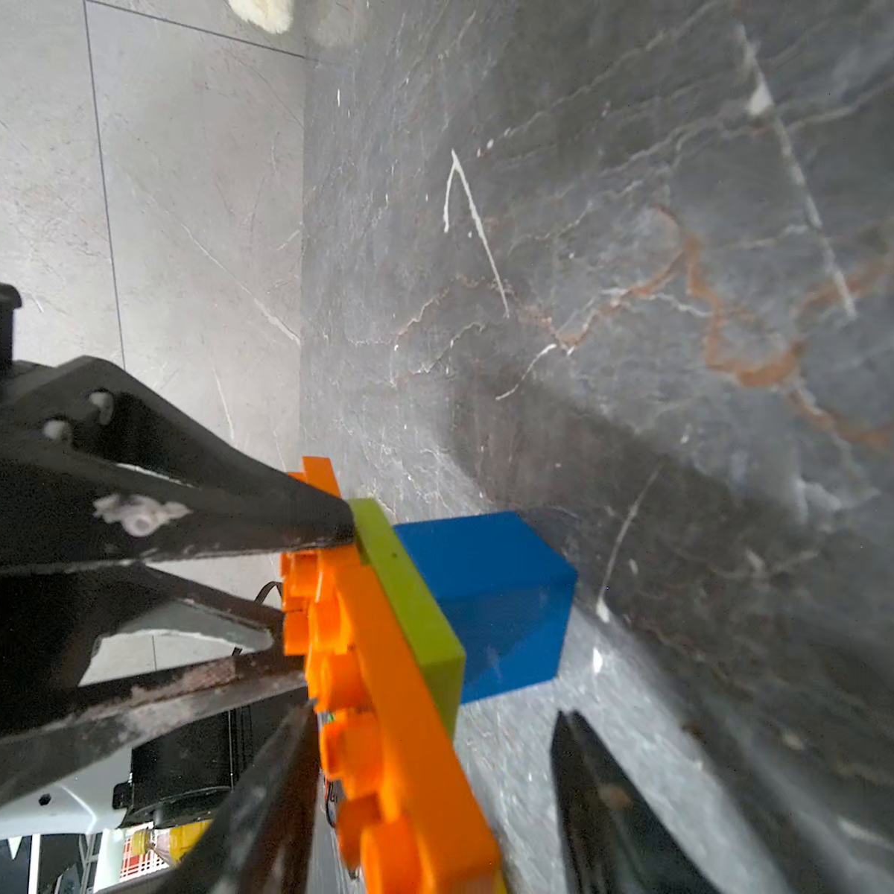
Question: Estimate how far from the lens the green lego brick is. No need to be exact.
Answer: 0.10 m

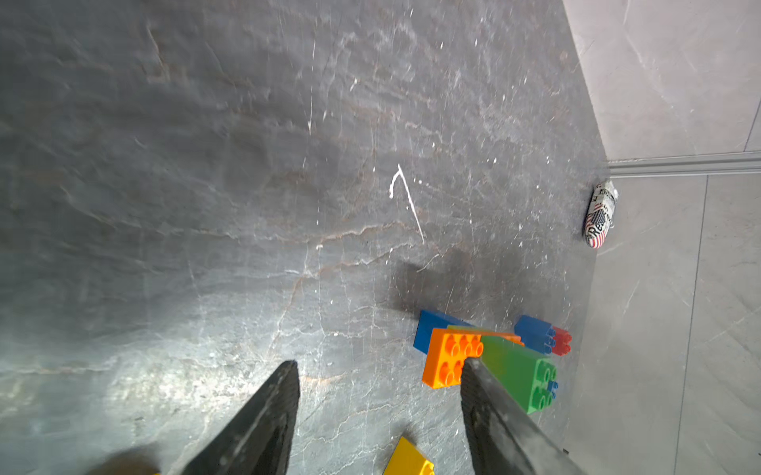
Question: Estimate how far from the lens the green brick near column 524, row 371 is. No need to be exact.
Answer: 0.17 m

